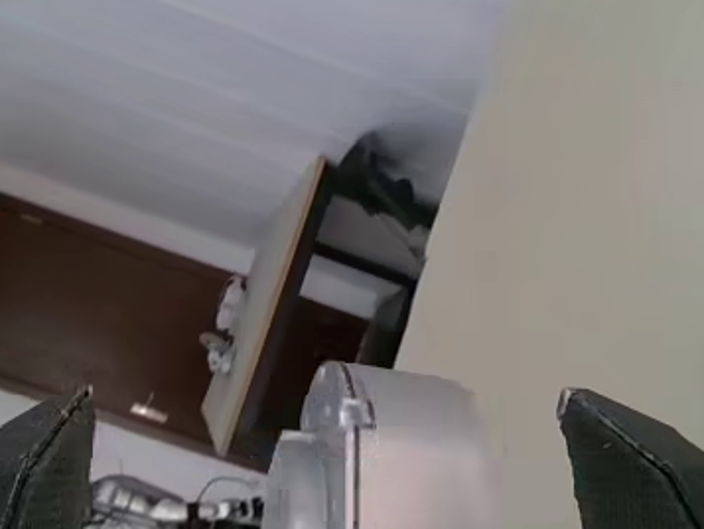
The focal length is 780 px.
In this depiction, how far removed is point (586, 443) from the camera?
4.16 inches

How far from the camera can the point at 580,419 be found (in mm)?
108

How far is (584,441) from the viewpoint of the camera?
107 millimetres

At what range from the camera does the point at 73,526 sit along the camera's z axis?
3.64 inches
